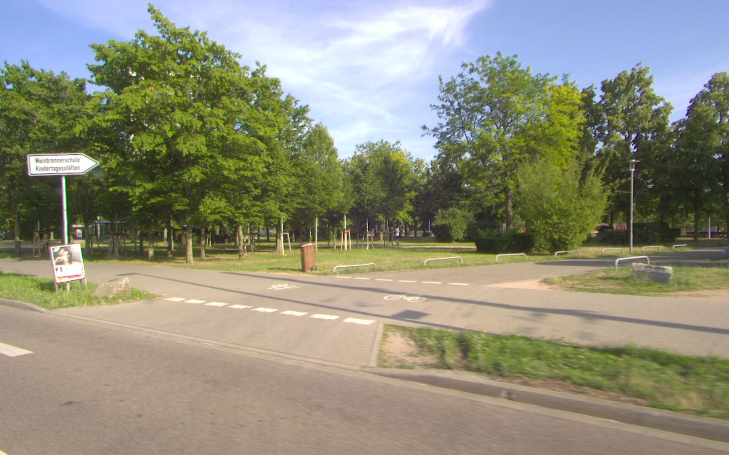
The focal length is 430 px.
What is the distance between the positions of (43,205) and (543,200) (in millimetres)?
27714

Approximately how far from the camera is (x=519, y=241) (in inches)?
956

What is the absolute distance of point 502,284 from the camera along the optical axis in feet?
34.4

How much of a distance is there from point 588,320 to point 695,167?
101 ft

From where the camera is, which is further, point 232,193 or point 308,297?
point 232,193

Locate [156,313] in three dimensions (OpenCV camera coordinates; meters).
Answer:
(-4.06, 1.62, 8.27)

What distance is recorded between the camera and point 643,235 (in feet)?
102

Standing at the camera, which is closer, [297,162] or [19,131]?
[297,162]

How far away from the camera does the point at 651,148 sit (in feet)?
108

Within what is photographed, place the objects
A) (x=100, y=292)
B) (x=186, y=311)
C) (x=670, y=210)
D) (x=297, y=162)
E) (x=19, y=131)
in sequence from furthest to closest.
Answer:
(x=670, y=210) > (x=19, y=131) > (x=297, y=162) > (x=100, y=292) > (x=186, y=311)

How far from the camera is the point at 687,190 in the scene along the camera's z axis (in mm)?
31958

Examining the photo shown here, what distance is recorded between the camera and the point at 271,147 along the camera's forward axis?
20.1 m

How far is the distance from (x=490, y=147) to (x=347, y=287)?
62.3 ft

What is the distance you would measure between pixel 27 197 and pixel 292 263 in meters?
17.1

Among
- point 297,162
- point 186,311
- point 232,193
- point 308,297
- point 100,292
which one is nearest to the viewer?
point 186,311

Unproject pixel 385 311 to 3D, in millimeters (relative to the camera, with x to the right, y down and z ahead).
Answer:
(382, 1465, 7697)

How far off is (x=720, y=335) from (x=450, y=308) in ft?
12.5

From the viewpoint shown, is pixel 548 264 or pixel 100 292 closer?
pixel 100 292

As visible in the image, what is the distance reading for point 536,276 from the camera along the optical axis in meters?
12.0

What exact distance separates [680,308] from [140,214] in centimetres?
1899

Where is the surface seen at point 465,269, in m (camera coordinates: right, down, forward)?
(3.51, 1.40, 14.89)

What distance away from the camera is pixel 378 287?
1027 centimetres

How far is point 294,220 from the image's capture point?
27500mm
